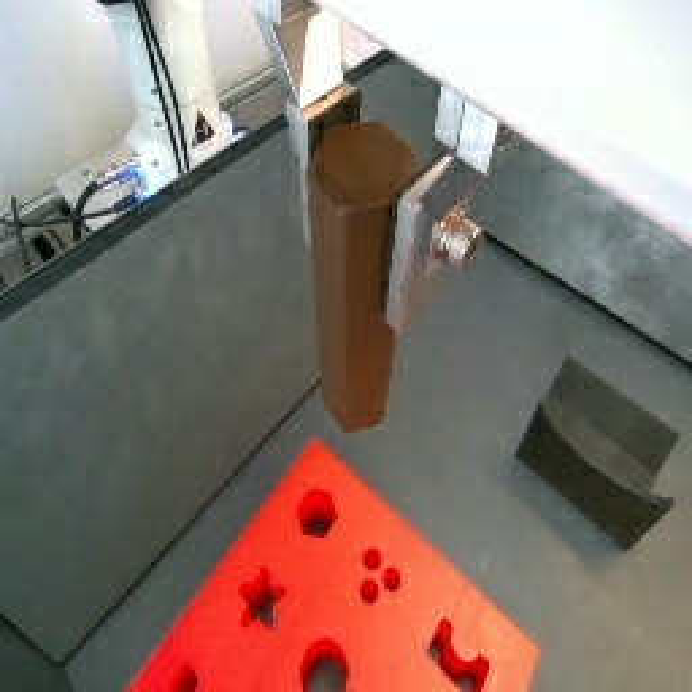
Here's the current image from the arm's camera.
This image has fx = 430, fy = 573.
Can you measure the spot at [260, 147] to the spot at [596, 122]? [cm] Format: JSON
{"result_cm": 45}

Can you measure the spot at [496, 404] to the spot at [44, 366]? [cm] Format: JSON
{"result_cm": 46}

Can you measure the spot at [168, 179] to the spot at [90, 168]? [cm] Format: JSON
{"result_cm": 24}

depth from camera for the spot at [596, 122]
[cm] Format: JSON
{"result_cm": 6}

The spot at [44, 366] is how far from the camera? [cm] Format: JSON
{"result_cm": 36}

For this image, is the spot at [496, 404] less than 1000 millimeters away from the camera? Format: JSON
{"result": true}

